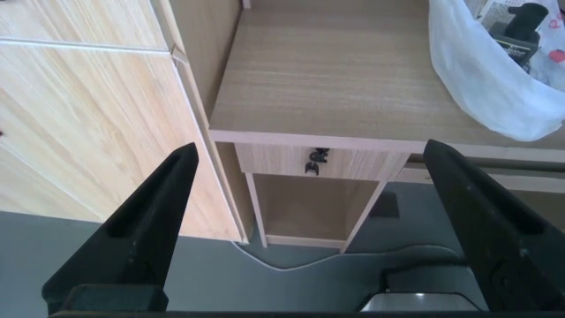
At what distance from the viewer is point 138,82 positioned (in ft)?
1.321

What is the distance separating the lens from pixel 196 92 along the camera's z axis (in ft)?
1.411

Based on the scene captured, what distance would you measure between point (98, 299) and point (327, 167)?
1.523 feet

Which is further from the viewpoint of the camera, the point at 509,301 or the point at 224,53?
the point at 224,53

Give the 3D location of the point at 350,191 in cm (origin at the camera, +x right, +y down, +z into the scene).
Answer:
(21.1, 7.5, 89.2)

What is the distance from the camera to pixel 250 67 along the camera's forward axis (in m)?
0.498

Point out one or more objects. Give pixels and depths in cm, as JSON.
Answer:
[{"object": "small black latch", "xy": [312, 165], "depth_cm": 47.5}, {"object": "bag", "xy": [494, 79], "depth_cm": 36.9}, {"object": "counter", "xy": [327, 79], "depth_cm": 48.1}]

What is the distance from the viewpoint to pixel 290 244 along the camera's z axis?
1.034 metres

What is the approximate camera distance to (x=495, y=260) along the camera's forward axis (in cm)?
8.5

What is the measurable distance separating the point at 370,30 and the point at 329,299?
79.6cm

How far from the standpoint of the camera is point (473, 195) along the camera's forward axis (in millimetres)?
95

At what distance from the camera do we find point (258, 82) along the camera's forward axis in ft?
1.572

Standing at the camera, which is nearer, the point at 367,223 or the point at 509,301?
the point at 509,301

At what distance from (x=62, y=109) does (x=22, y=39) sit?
131mm

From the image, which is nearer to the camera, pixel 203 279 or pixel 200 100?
pixel 200 100

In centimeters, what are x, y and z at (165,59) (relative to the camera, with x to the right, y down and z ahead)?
(-14.1, -13.2, 36.4)

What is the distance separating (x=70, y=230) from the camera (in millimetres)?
1097

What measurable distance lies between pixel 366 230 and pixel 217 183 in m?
0.664
